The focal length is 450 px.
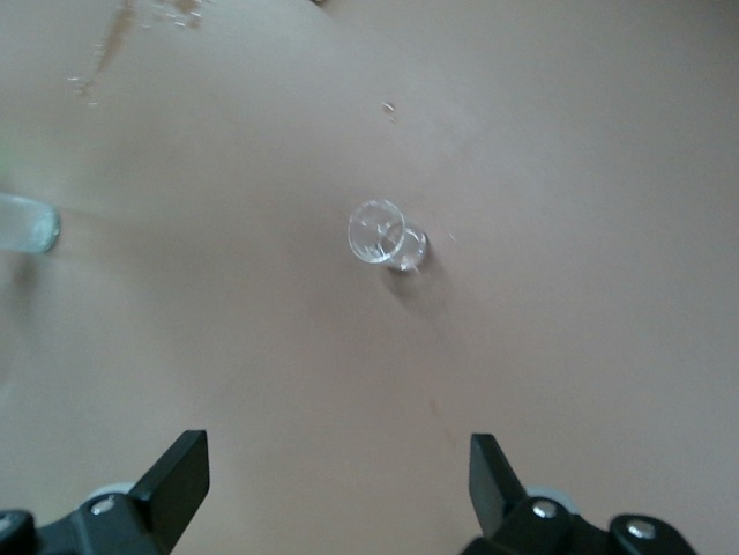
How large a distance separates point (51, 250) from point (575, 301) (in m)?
0.67

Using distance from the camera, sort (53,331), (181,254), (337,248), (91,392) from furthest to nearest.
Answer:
(53,331)
(91,392)
(181,254)
(337,248)

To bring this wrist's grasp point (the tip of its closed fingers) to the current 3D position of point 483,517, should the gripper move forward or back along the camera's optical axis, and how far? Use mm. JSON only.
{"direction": "back", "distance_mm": 31}

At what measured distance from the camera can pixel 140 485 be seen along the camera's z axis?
115 millimetres

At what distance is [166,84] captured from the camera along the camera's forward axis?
1.817 feet

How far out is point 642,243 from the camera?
315mm

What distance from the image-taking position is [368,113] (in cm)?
42.3

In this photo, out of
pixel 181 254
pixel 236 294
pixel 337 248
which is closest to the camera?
pixel 337 248

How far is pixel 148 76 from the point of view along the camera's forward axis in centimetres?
57.1

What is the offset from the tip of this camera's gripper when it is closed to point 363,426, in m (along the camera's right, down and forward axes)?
(0.003, 0.068, 0.225)

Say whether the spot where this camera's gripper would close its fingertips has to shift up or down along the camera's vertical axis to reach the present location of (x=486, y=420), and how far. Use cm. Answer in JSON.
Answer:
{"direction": "down", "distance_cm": 4.9}

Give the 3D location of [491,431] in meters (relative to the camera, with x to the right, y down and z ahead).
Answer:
(0.092, 0.117, 0.344)

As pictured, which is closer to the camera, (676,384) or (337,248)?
(676,384)

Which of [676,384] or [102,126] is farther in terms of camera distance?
[102,126]

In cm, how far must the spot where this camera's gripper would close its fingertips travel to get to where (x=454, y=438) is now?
21.6

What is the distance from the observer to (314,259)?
430mm

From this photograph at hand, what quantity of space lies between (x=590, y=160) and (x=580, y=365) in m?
0.15

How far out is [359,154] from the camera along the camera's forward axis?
422 mm

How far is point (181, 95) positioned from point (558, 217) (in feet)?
1.51

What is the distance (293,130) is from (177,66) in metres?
0.21

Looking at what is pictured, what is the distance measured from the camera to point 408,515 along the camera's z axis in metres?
0.36

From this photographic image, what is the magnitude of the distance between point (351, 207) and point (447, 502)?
10.42 inches

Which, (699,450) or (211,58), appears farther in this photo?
(211,58)

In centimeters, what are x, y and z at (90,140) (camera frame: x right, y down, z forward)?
(-38.7, -19.1, 60.9)

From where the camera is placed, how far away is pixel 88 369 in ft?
1.81

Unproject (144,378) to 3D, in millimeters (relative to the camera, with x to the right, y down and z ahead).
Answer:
(-261, 113, 509)

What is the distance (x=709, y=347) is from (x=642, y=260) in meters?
0.07
